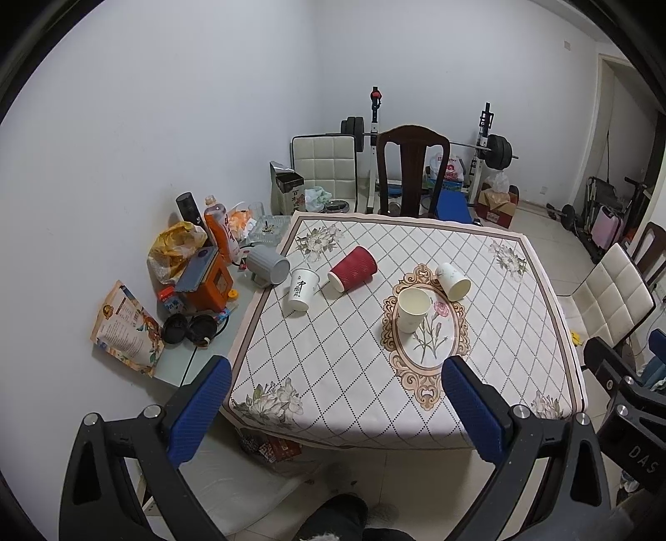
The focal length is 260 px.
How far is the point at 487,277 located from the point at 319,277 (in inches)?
20.28

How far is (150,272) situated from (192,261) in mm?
140

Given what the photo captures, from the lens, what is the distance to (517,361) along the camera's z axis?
501 millimetres

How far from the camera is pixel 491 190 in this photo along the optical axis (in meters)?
2.027

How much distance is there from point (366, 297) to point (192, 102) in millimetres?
834

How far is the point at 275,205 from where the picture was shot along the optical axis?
140.0cm

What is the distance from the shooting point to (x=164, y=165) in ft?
1.843

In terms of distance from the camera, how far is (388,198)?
234.4cm

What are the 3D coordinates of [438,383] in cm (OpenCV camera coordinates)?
(22.6, 22.0, 49.6)

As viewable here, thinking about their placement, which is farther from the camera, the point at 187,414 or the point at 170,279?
the point at 170,279

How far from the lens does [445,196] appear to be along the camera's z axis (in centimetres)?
197.7

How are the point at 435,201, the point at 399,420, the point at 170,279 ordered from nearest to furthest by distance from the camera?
1. the point at 399,420
2. the point at 170,279
3. the point at 435,201

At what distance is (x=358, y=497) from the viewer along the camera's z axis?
0.797 metres

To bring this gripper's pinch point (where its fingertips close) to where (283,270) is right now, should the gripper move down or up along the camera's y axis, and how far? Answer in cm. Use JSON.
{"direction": "up", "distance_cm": 6.8}

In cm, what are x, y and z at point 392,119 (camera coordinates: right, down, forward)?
(53.6, -152.3, 199.5)

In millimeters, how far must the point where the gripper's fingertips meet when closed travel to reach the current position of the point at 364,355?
455

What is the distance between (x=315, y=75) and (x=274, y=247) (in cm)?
179.9

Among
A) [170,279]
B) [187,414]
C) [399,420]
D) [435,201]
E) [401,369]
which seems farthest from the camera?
[435,201]

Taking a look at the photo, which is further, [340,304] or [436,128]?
[436,128]

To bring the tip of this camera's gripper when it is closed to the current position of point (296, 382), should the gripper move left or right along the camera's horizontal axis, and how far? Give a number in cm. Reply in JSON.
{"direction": "left", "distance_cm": 8.5}

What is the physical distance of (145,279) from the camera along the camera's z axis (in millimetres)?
574

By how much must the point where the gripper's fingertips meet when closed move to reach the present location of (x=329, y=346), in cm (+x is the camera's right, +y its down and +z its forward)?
(-1.4, 11.3, 45.2)

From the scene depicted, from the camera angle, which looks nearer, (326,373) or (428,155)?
(326,373)

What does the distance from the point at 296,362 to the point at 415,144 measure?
130.2 cm

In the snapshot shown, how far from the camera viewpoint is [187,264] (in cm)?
64.7

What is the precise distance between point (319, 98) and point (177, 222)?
6.077ft

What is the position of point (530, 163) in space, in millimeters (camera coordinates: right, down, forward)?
(2166, -1315, 1983)
